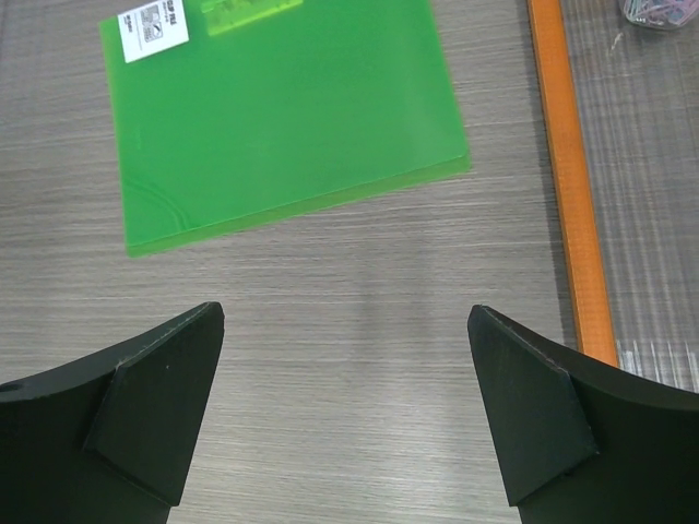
1. How far does the camera sit from the spot at x=329, y=292, in cm?
34.1 cm
2. Kindly provide the distance between the spot at x=329, y=292 and the spot at x=177, y=288. (Unit: cm)
13.7 cm
3. Does the spot at x=412, y=292 appear closer to the camera than the spot at x=116, y=44 in this picture?
Yes
4. Check: the spot at x=267, y=371 nearer than 20 cm to camera?
No
5. Give the depth of the spot at x=299, y=503 relative to the camera. (Unit: cm)
32.0 cm
6. Let me know the depth of the spot at x=127, y=229. (Unit: cm)
39.2 cm
7. Camera distance of the spot at x=177, y=288, in cm?
37.2 cm
